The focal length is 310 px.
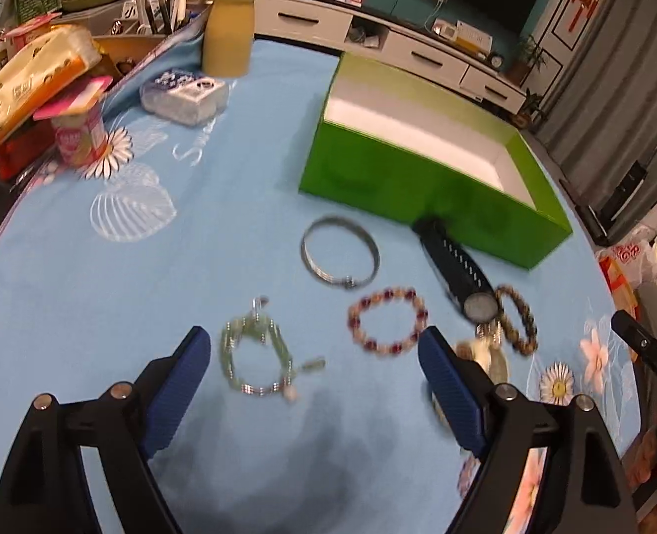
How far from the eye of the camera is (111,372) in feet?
0.450

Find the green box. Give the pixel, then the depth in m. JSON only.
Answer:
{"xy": [422, 166], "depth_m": 0.215}

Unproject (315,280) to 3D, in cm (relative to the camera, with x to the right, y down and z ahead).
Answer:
(-0.9, 1.0, 21.3)

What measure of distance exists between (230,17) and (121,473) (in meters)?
0.425

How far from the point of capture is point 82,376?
0.128m

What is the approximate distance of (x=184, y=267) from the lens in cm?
18.8

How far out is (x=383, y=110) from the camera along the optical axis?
1.217ft

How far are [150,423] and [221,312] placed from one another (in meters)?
0.121

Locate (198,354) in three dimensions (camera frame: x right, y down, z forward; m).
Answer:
(-0.047, 0.033, 0.102)

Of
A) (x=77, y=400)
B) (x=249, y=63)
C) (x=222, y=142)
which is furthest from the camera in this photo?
(x=249, y=63)

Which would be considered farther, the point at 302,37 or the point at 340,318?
the point at 302,37

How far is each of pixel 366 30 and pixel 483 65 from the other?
84.2 centimetres

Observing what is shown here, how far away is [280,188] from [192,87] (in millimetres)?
151

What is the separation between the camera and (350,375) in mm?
184

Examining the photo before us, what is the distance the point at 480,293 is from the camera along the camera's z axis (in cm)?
21.9

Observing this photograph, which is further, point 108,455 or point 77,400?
point 77,400

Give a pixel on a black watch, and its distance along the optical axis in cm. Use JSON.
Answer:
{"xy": [457, 270], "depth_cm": 23.1}

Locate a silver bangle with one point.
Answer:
(340, 255)

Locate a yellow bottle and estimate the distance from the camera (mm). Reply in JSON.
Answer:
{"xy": [229, 32], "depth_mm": 285}

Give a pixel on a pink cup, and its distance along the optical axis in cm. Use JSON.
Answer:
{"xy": [77, 133], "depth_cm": 17.3}

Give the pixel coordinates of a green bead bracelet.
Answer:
(258, 359)

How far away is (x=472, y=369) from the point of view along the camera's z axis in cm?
8.7

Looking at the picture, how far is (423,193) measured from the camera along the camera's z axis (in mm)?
238
